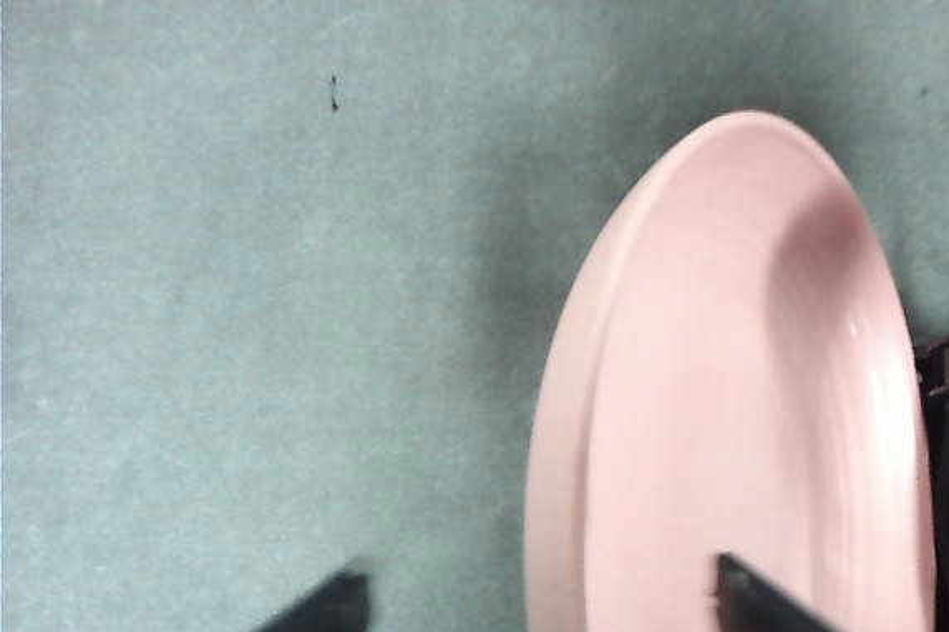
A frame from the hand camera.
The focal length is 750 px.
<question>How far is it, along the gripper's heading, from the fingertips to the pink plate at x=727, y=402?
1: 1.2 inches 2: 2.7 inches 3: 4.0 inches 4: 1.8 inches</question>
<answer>3</answer>
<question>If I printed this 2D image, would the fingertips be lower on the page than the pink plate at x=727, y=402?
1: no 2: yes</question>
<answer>2</answer>
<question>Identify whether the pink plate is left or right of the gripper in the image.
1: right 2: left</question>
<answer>1</answer>
